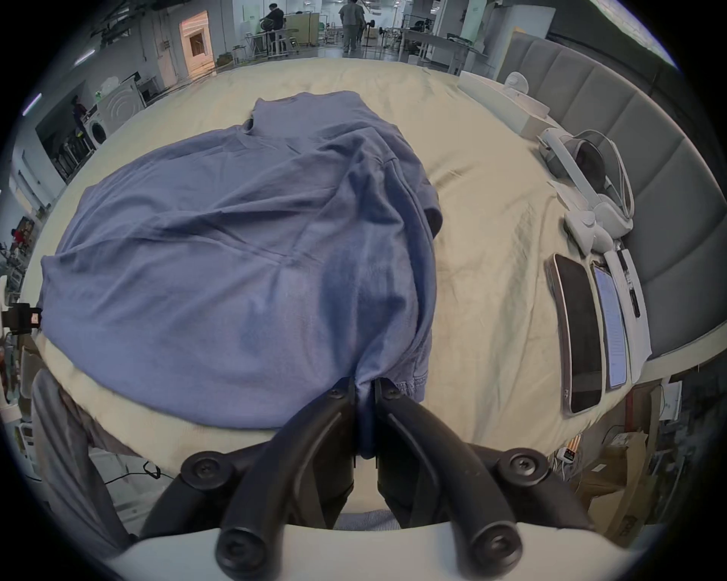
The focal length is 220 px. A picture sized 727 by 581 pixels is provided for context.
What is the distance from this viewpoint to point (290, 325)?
122 millimetres

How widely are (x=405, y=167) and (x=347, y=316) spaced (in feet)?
0.451

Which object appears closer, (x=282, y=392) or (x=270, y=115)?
(x=282, y=392)

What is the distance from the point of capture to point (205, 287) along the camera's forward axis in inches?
5.06

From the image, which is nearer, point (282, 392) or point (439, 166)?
point (282, 392)

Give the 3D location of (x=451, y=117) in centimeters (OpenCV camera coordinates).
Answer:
(15.5, -30.4, 27.5)

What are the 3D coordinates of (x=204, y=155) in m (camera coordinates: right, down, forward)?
(-0.197, -0.167, 0.184)

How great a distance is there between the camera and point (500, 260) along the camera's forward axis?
15.8 centimetres

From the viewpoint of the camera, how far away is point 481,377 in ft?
0.396

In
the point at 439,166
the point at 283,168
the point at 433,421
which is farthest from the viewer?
the point at 439,166

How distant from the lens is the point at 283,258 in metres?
0.141

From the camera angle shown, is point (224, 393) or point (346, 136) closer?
point (224, 393)

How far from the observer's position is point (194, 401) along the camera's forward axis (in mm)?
100

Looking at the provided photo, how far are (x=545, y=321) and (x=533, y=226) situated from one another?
0.111 meters

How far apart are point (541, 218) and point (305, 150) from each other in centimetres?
27.6

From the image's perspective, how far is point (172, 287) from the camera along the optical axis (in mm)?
124

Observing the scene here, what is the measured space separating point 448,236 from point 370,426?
0.145 meters

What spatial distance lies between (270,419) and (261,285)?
8.5cm

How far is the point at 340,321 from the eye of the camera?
4.87 inches

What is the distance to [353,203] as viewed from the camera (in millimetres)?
151

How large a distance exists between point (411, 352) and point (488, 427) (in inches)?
3.09

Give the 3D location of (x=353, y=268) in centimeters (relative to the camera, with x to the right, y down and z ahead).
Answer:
(-0.6, -1.3, 12.9)

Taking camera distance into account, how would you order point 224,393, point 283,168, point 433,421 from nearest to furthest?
point 433,421 < point 224,393 < point 283,168
